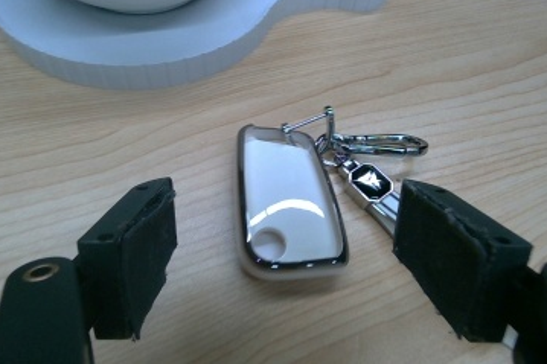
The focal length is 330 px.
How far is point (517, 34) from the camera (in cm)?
23.0
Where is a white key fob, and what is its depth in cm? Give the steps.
Pixel: (291, 238)
Opposite edges: (238, 202), (335, 202)
Apparent size = 335 − 238 = 97 px
Real size ≈ 3.9 cm
Depth = focal length × real size / apparent size = 330 × 3.9 / 97 = 13.3 cm
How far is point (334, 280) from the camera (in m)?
0.130
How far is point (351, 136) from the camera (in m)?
0.163
